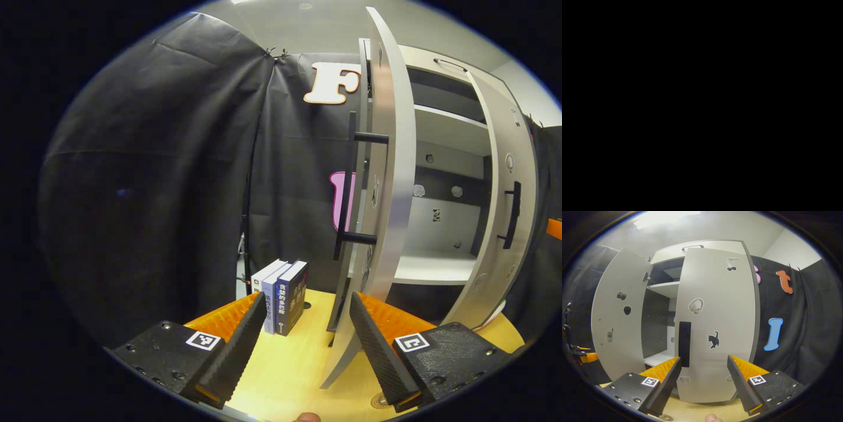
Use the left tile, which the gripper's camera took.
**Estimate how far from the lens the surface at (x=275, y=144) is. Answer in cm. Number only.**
71.0

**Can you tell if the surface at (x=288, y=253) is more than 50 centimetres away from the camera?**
Yes.

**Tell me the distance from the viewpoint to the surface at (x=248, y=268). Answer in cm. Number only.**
76.2

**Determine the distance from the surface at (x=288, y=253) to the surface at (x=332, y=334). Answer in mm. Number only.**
413

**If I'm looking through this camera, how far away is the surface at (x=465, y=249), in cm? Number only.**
42.0

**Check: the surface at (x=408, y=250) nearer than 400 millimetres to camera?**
No.

